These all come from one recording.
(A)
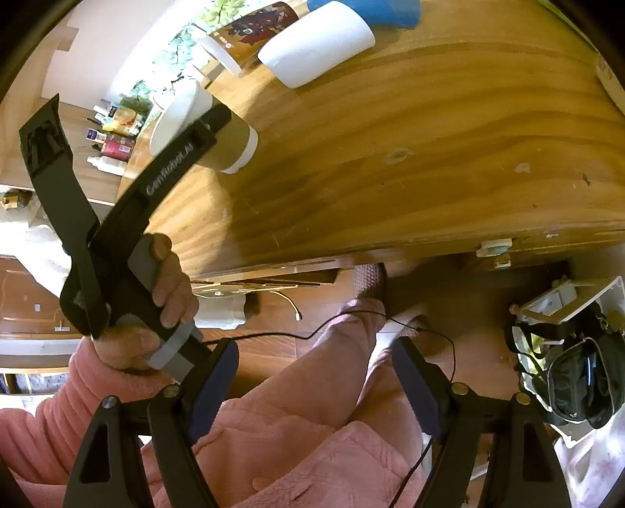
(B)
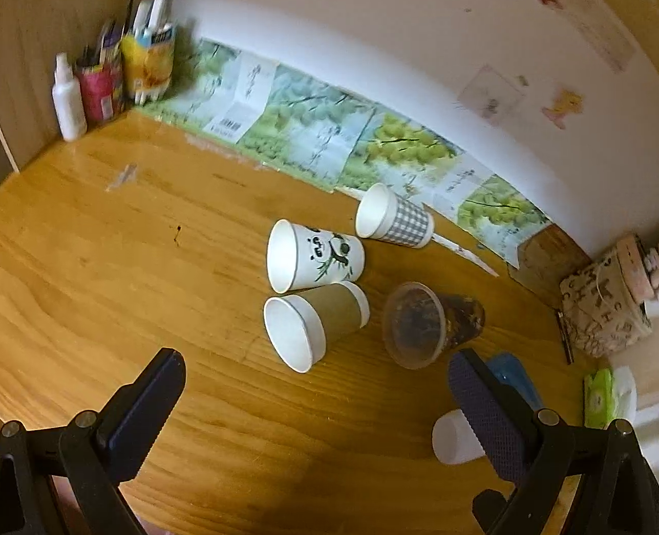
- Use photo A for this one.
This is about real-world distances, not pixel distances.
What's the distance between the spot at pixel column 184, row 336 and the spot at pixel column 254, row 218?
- 10.7 cm
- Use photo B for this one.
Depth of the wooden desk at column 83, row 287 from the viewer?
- 25.0 cm
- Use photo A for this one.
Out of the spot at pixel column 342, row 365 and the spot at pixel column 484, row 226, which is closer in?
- The spot at pixel column 484, row 226
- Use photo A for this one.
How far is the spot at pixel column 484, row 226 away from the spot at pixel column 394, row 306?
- 78.4 cm
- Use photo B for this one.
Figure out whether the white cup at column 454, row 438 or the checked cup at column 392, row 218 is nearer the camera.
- The white cup
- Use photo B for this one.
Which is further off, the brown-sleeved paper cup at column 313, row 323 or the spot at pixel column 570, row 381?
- The spot at pixel column 570, row 381
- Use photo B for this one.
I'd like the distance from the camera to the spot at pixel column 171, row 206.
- 33.0 cm
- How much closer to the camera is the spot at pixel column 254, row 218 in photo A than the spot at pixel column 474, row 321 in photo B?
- 14.5 cm
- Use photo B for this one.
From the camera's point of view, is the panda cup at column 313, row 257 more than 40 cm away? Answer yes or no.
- No
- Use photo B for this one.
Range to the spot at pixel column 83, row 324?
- 23.5 cm
